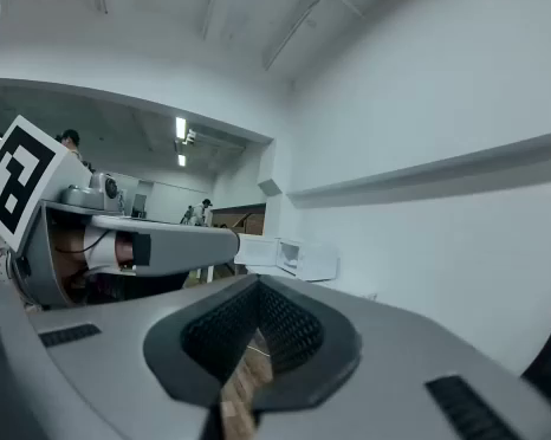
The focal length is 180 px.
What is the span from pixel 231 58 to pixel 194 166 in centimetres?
438.8

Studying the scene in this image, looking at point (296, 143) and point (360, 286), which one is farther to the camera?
point (296, 143)

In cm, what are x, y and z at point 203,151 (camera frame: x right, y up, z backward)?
(-222.4, 207.1, -496.5)

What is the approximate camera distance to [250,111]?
1863 mm

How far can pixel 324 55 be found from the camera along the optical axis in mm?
1520

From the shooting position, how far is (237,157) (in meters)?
4.506

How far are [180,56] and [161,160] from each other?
4.366 m

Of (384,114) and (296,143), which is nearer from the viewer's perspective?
(384,114)

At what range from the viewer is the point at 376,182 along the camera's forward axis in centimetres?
118.8

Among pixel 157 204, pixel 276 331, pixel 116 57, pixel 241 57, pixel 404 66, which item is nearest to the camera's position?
pixel 276 331

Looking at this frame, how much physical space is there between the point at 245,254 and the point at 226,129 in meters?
1.460

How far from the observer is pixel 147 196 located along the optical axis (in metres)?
4.980

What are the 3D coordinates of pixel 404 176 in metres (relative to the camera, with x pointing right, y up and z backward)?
(0.831, 0.245, -0.985)

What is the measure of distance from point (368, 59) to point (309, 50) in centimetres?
102.1

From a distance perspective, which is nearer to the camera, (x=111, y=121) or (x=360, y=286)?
(x=360, y=286)

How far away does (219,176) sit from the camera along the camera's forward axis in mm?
5627

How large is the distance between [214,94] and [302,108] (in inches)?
41.85

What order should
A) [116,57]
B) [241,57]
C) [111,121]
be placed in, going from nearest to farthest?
[116,57] → [241,57] → [111,121]

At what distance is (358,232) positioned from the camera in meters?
1.299

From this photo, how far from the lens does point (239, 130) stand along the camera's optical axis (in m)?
1.900

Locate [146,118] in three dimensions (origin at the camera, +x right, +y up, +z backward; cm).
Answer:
(-327.7, 244.7, -334.8)

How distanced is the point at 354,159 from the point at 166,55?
2.368 metres

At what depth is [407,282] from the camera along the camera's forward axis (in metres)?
0.934
